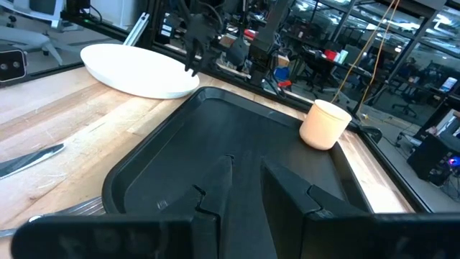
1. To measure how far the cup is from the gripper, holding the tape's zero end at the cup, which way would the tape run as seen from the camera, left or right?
Left.
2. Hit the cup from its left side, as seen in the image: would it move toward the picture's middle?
No.
